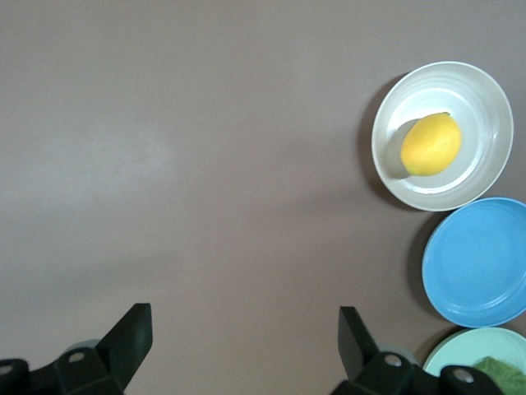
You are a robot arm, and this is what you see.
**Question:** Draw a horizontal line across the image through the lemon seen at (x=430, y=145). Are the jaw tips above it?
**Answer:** Nope

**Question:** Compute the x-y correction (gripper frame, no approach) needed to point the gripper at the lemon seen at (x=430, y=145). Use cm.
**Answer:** 21.2 cm right, 11.0 cm up

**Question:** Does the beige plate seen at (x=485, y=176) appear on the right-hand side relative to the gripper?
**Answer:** Yep

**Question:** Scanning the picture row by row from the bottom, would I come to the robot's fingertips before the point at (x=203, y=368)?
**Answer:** Nope

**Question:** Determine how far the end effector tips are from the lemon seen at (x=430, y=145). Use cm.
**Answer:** 33.5 cm

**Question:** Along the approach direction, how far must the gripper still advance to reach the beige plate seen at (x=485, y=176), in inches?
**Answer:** 11.2 in

